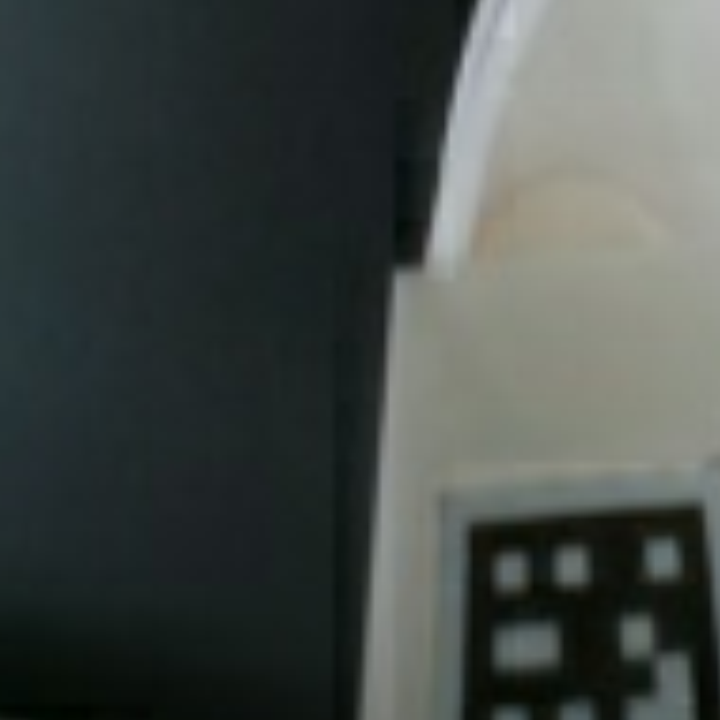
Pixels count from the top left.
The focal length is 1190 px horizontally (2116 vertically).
1. Point (617, 41) closer than point (117, 322)? Write 1 for yes and 0 for no.
1
2. the depth at point (26, 443) in cm? Round it.
16 cm
3. camera to point (246, 102) distance pls
(Unit: cm) Round it.
15 cm
